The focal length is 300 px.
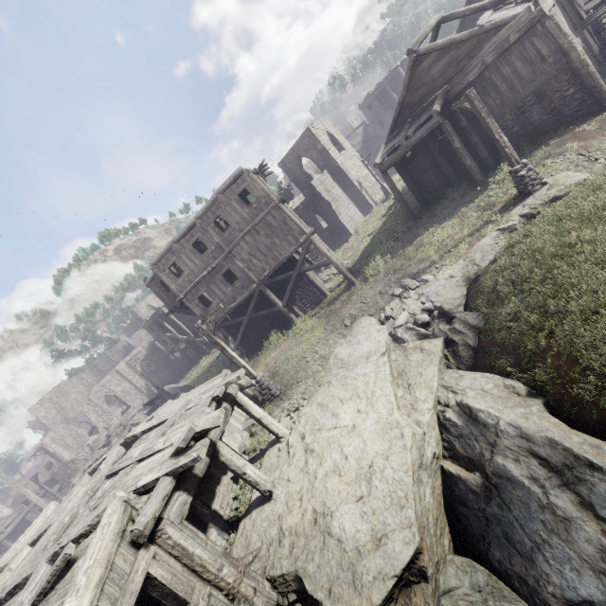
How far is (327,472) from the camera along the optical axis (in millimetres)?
7648

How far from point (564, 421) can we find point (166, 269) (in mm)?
20743

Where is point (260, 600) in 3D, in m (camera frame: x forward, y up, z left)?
(5.73, -5.64, 0.80)

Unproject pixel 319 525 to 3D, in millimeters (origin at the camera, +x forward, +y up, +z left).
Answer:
(6539, -4812, -358)

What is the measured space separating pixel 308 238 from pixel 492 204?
1011cm

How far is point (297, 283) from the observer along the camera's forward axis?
22.6 metres

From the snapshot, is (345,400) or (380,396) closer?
(380,396)

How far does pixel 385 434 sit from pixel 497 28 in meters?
19.2

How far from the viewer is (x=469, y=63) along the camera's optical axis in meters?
15.8

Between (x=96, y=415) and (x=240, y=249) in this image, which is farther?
(x=96, y=415)

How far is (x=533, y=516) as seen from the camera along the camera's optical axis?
5574 mm

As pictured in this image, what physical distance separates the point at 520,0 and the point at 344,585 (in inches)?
999

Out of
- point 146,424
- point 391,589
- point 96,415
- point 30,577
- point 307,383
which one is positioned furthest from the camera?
point 96,415

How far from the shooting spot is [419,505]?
5980 millimetres

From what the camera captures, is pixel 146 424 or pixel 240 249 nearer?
pixel 146 424

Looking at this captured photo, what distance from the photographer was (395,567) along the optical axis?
4965 millimetres

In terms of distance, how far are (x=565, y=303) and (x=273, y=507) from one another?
8791 mm

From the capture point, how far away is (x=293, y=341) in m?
19.3

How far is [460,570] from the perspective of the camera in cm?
629

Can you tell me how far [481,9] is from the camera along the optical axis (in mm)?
17375

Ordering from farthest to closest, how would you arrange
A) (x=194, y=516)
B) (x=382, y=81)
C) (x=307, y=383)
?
(x=382, y=81) > (x=307, y=383) > (x=194, y=516)

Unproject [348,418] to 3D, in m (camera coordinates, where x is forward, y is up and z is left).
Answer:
(8.99, -3.41, -1.36)

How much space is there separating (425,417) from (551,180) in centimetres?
1140
